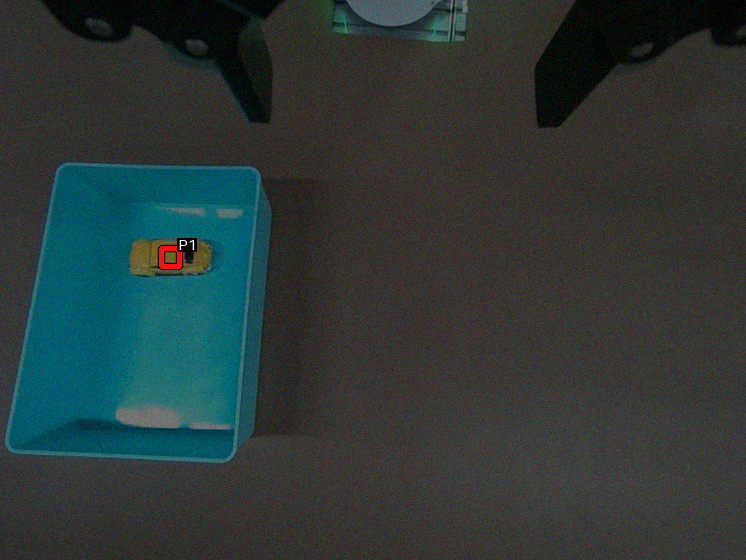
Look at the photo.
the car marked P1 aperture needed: 4.4 centimeters
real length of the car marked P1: 10.2 centimeters
